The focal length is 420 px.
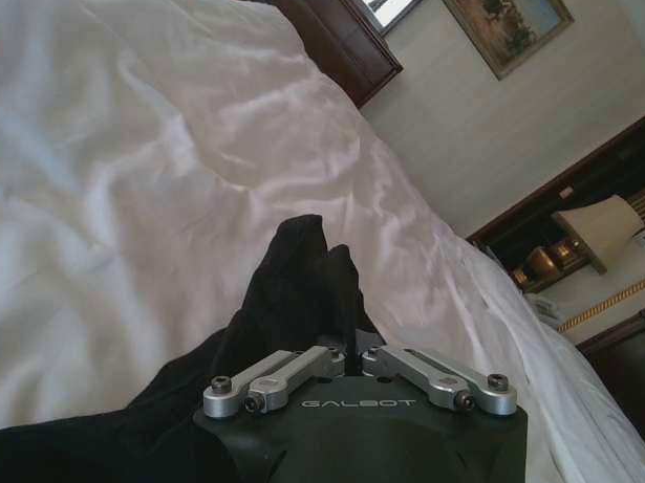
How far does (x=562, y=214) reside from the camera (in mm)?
2382

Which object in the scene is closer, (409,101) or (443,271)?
(443,271)

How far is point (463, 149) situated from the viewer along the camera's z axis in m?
3.44

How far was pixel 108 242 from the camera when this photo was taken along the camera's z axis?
0.24 metres

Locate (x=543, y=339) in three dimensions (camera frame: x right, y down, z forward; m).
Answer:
(0.621, 0.277, 1.151)

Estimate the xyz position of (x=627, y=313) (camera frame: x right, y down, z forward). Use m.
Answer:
(1.546, 0.367, 2.074)

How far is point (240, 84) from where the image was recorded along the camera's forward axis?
0.62 meters

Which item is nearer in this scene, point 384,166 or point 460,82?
point 384,166

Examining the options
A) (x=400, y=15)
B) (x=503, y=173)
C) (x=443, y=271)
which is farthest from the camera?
(x=503, y=173)

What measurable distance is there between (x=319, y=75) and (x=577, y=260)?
2032 mm

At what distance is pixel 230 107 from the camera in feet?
1.79

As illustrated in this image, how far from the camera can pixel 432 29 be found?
122.15 inches

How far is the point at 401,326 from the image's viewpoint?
0.53m

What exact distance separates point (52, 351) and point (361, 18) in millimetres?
2953

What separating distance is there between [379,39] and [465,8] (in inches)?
31.21

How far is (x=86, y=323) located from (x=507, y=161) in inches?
145.94

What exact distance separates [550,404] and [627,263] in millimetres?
1926

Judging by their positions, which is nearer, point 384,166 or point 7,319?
point 7,319

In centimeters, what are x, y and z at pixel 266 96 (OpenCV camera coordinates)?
(-9.3, -24.2, 69.3)

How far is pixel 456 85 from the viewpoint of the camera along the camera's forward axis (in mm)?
3246

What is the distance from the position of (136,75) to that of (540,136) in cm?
360.1

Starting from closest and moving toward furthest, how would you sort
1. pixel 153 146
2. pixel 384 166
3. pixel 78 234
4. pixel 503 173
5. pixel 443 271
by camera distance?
pixel 78 234 < pixel 153 146 < pixel 443 271 < pixel 384 166 < pixel 503 173

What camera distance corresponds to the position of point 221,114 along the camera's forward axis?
51.3cm
